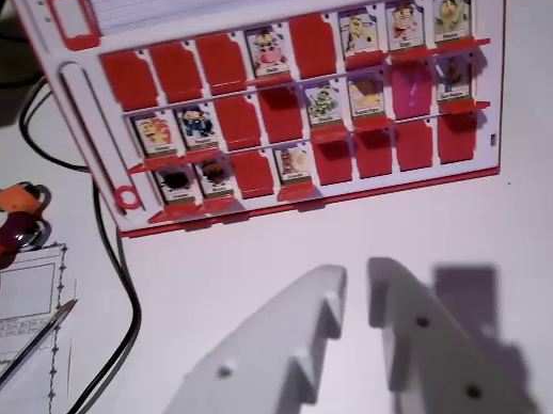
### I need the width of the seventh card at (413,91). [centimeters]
2.7 cm

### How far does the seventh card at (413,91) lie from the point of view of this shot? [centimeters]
26.1 cm

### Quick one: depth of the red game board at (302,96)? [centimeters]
26.1 cm

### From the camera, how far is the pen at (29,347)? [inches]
11.2 in

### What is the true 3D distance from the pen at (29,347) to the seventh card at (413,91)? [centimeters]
34.7 cm

